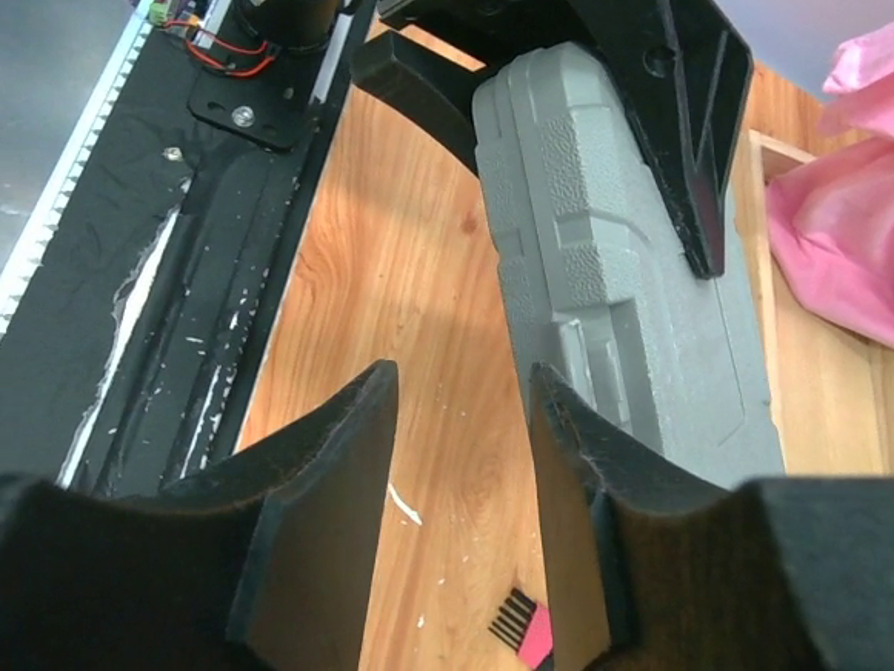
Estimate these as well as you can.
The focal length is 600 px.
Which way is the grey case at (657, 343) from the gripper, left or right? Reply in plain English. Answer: Right, no doubt.
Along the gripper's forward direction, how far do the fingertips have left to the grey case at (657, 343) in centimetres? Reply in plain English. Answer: About 2.0 cm, forward only.
